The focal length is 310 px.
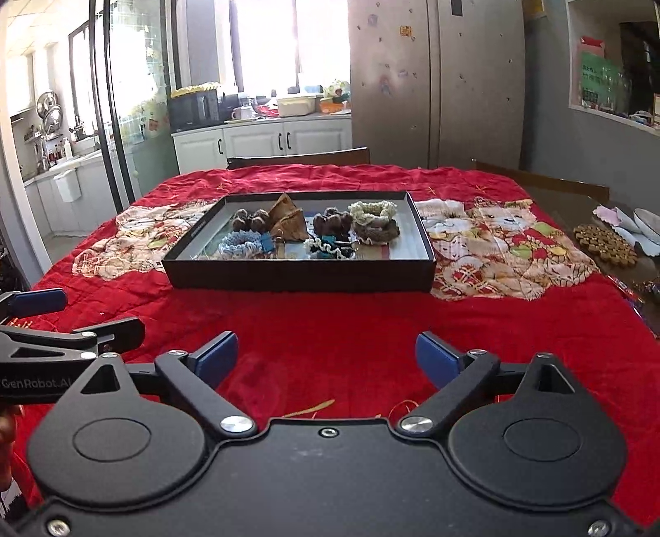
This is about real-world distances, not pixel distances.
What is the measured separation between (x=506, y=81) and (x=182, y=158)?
2.203 meters

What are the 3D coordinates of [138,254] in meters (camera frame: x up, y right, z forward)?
(0.011, -0.316, 0.442)

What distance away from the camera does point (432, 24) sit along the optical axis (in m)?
1.084

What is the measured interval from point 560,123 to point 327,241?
1340mm

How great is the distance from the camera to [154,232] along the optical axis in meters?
0.507

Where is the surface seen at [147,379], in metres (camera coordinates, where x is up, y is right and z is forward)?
(-0.034, -0.053, 0.073)

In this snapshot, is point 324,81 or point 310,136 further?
point 324,81

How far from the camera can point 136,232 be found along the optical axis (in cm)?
51.3

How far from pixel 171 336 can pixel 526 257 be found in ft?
1.506

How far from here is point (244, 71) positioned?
6.878 ft

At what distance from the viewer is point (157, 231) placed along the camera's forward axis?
51.0cm

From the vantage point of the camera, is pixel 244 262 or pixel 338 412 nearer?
pixel 338 412

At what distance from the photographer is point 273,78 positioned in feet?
6.885

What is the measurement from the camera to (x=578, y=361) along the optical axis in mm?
213

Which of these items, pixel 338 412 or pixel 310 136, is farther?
pixel 310 136

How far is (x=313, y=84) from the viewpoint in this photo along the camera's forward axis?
2.007m

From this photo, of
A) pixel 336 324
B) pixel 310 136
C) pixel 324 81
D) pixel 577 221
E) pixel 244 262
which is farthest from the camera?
pixel 324 81

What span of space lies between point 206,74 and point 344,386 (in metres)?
2.651

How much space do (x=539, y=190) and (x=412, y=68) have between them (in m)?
0.950

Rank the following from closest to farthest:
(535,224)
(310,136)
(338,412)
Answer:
(338,412) → (535,224) → (310,136)

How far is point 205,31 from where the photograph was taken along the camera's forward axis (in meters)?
1.843

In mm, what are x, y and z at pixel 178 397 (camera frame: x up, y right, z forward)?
(-35, -38, 66)

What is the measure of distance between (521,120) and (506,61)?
32.2cm
